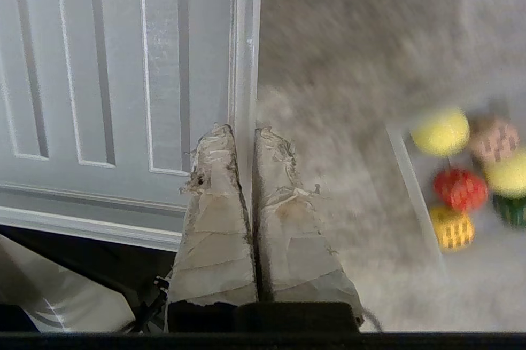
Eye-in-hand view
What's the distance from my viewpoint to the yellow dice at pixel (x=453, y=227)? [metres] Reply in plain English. The yellow dice at pixel (x=453, y=227) sits 0.475 metres from the camera.
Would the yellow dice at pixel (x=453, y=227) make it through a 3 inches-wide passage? Yes
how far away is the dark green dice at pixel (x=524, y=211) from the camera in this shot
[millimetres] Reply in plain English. From where the picture was taken, the dark green dice at pixel (x=524, y=211) is about 468 millimetres away.
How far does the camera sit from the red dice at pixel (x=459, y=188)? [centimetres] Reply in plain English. The red dice at pixel (x=459, y=188) is at a depth of 45.6 centimetres.
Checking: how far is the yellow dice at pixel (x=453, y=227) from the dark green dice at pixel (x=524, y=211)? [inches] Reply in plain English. The dark green dice at pixel (x=524, y=211) lies at a distance from the yellow dice at pixel (x=453, y=227) of about 3.8 inches.
